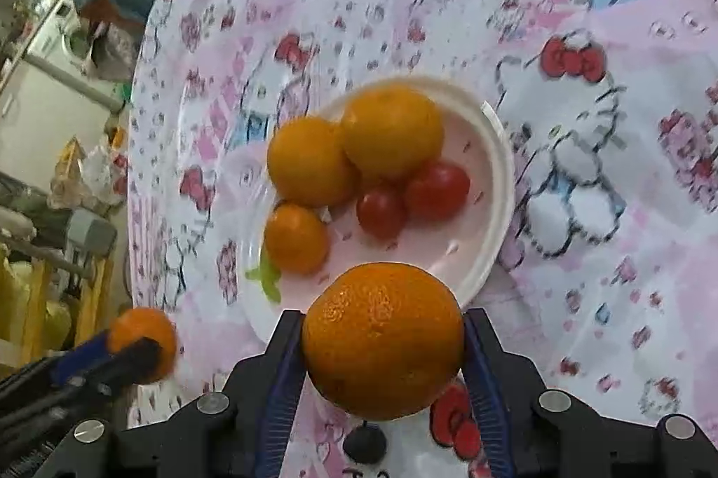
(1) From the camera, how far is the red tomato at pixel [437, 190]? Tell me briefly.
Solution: Roughly 0.235 m.
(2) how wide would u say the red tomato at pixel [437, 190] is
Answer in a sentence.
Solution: It measures about 0.034 m.
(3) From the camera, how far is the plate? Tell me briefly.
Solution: Approximately 0.236 m.
